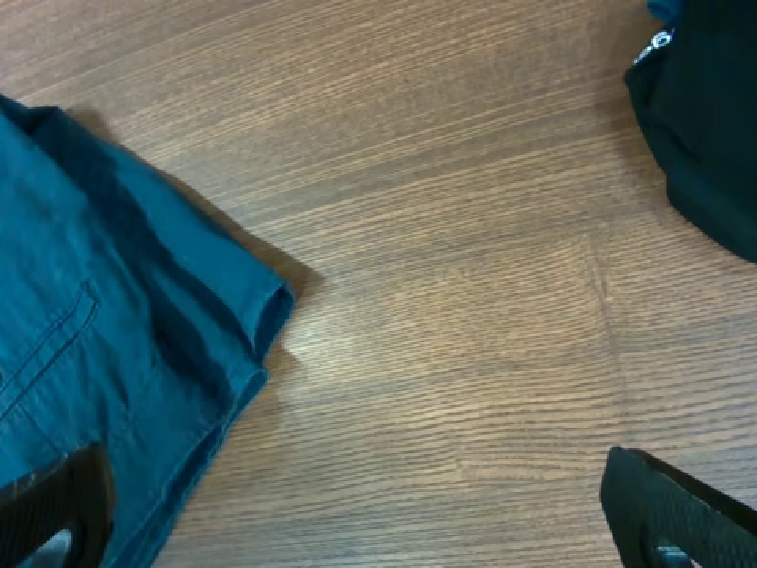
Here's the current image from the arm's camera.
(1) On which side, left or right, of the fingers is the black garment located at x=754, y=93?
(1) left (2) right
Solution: (2) right
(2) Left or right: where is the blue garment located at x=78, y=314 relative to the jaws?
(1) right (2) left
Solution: (2) left
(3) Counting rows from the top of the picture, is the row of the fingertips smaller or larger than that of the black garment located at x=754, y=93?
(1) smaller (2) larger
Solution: (2) larger
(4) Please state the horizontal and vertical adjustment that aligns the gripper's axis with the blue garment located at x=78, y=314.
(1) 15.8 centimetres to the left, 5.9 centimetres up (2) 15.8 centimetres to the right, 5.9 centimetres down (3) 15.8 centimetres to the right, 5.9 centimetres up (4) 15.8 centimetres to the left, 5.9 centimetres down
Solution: (4) 15.8 centimetres to the left, 5.9 centimetres down
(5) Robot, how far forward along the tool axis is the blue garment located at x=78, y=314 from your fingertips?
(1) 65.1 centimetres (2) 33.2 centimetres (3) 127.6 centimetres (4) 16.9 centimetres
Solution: (4) 16.9 centimetres
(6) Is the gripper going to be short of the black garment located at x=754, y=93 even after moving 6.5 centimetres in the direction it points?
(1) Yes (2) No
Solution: (1) Yes
